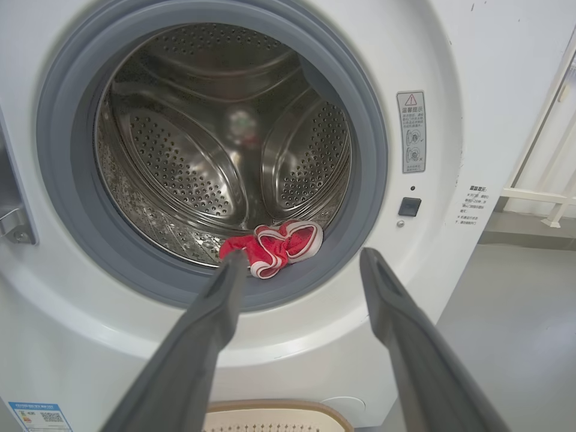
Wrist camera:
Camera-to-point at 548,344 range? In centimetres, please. 79.9 centimetres
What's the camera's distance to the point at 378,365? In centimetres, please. 42.7 centimetres
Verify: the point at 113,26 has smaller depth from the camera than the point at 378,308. no
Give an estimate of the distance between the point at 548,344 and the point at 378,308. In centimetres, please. 111.3 centimetres
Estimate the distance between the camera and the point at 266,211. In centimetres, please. 71.9 centimetres
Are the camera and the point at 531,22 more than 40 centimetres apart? no
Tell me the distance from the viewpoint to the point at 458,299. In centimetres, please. 95.4 centimetres
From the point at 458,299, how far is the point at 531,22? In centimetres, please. 92.9 centimetres
